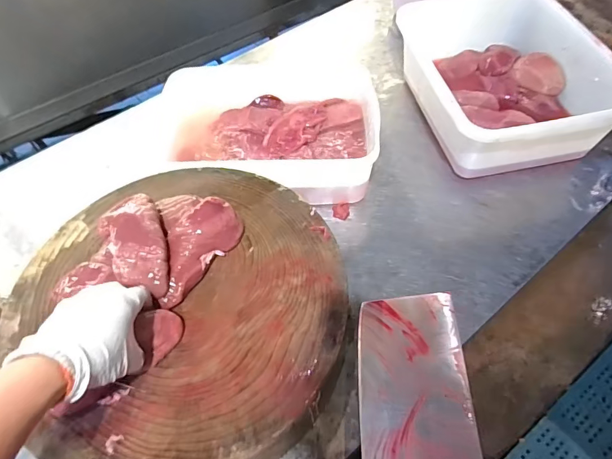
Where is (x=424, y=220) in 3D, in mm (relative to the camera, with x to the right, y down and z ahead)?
(192, -13, 636)

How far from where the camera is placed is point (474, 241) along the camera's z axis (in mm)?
602

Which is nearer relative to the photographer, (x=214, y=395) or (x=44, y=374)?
(x=44, y=374)

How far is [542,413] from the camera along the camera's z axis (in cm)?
104.7

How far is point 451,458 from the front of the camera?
1.063 feet

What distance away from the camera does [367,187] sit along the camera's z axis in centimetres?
68.1

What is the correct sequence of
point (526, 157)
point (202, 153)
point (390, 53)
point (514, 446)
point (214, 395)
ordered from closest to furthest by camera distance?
point (214, 395) < point (526, 157) < point (202, 153) < point (390, 53) < point (514, 446)

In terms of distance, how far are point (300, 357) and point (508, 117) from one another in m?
0.563

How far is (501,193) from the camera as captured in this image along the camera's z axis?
2.127 ft

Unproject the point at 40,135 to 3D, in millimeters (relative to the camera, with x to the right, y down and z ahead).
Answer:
(-779, -271, 1172)

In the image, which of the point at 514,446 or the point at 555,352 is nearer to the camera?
the point at 514,446

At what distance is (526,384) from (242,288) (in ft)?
3.373

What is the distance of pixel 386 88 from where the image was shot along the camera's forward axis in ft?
2.661

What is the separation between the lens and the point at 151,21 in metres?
1.187

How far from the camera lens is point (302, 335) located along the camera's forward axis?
42.4 cm

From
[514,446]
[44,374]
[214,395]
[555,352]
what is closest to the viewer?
[44,374]

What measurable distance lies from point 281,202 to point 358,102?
1.054 feet

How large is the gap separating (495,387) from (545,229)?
0.755 m

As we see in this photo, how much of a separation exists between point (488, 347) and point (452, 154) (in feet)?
2.671

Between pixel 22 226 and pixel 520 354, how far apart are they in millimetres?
1300

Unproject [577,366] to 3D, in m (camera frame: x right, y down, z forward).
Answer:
(0.791, 0.402, 1.104)

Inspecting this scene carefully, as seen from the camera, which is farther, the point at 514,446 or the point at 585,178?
the point at 514,446

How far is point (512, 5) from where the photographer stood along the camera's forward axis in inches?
29.55
